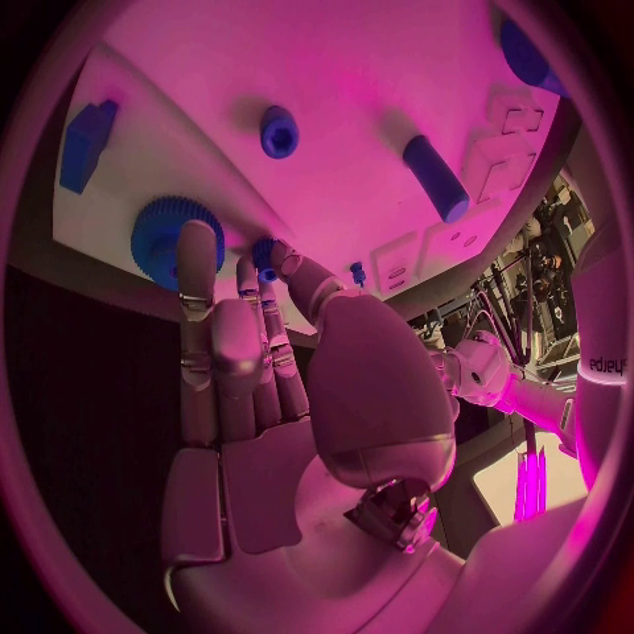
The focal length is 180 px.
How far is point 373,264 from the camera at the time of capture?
19.2 centimetres

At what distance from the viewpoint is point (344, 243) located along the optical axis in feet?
0.490

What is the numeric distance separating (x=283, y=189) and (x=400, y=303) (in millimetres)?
367

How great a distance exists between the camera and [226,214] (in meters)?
0.092

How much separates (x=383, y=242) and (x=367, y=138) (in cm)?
10.8

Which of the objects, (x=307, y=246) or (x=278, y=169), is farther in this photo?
(x=307, y=246)

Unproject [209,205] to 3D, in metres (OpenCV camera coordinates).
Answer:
(-0.058, -0.050, 0.083)

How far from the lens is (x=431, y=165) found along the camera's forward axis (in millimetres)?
61

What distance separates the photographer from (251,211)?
0.319 ft

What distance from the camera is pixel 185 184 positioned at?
2.63 inches

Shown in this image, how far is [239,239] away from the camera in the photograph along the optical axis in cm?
11.2

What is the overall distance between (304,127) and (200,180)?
0.055 m

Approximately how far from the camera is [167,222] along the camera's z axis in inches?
2.67

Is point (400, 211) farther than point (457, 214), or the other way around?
point (400, 211)

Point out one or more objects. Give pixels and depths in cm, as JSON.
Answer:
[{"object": "short cylinder", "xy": [436, 176], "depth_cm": 6.0}, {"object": "small blue peg", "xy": [264, 255], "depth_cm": 11.6}, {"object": "blue toothed gear", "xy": [157, 237], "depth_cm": 7.0}, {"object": "small round bushing", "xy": [279, 130], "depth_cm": 4.6}]

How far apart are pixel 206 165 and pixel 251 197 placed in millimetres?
29

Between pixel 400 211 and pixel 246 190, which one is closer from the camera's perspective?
pixel 246 190

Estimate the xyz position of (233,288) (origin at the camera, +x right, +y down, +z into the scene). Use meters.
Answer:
(-0.074, -0.021, 0.156)
